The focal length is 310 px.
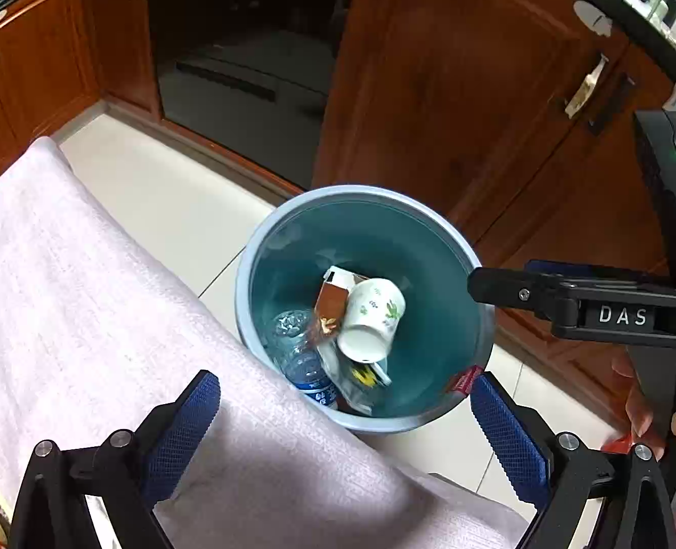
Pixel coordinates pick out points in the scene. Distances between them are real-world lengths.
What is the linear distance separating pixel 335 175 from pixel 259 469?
58.7 centimetres

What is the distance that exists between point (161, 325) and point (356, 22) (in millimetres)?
471

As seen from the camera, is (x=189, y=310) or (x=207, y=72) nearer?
(x=189, y=310)

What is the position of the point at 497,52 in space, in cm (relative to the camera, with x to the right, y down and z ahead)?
(20.6, -29.6, 29.4)

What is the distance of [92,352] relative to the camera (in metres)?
0.136

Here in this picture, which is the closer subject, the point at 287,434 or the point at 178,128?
the point at 287,434

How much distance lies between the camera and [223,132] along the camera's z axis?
0.719 metres

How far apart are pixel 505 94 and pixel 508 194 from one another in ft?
0.556

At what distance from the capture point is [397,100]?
0.436 meters

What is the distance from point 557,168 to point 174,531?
0.562 meters

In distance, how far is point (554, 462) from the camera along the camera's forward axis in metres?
0.055

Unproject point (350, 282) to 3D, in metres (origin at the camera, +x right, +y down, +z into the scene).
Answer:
(0.017, 0.010, 0.406)

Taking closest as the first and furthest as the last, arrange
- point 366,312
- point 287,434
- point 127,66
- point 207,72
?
point 287,434 < point 366,312 < point 207,72 < point 127,66

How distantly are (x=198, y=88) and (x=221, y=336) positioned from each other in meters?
0.747

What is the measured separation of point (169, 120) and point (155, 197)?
0.849ft

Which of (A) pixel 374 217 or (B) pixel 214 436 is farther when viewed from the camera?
(A) pixel 374 217

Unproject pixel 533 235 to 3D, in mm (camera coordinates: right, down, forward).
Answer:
(339, -72, 466)

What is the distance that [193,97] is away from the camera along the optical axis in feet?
2.190

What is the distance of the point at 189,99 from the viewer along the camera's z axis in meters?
0.679

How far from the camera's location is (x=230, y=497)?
0.118 metres

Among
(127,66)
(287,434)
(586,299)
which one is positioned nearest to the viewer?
(586,299)

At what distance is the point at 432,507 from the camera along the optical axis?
13.1 centimetres

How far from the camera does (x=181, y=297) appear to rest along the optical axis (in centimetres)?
17.2
